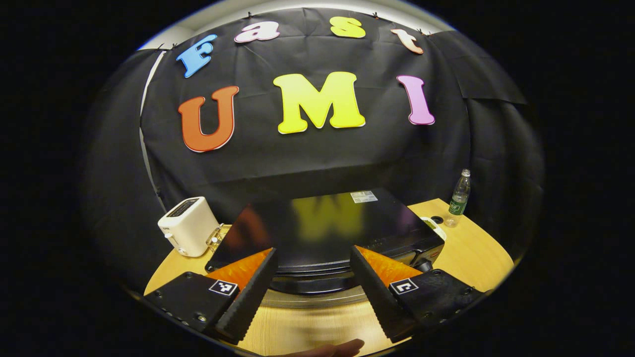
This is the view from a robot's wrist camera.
[request] Given the white toaster seen at (187, 225) and the black electric oven seen at (322, 230), return the one closer to the camera.
[reply] the black electric oven
[request] Given the surface at (233, 72) and the surface at (390, 248), return the one closer to the camera.
[reply] the surface at (390, 248)
[request] Given the surface at (267, 143) and the surface at (285, 240), return the one closer to the camera.
[reply] the surface at (285, 240)
